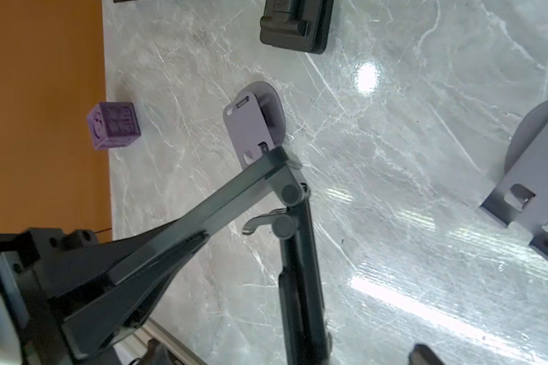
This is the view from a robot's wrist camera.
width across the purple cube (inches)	3.0
